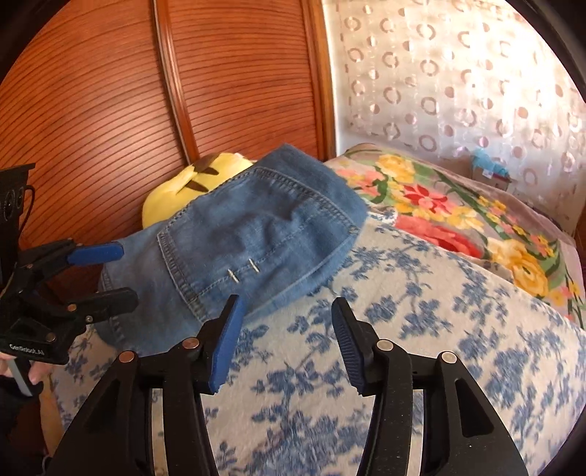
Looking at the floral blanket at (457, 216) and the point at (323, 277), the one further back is the floral blanket at (457, 216).
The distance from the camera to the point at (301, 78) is 839 mm.
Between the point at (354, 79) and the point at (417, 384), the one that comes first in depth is the point at (417, 384).
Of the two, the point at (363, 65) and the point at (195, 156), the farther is the point at (363, 65).
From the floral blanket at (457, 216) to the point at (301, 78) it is 889 mm.
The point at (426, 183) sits 850 mm from the camera.
